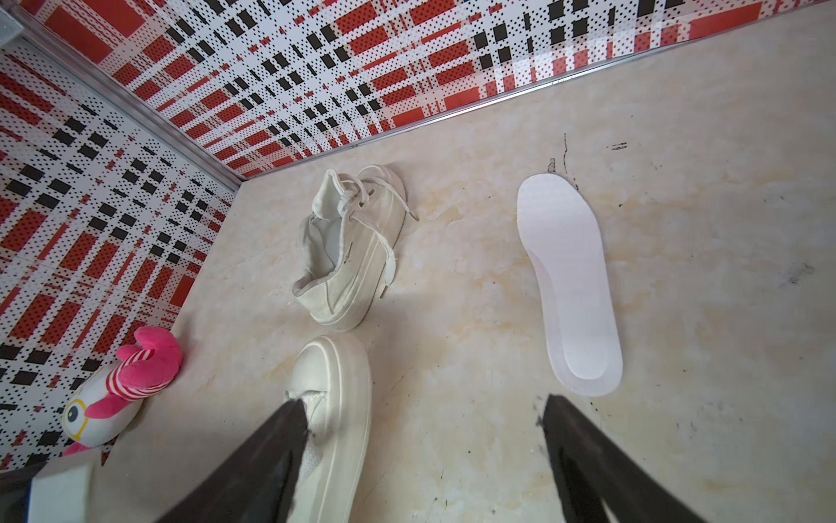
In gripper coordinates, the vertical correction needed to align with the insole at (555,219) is 0.028 m down.
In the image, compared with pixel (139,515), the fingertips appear higher.
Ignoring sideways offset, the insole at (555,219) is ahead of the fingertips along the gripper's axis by 0.264 m.
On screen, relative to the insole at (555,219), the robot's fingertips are lower.
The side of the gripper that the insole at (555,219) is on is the right.
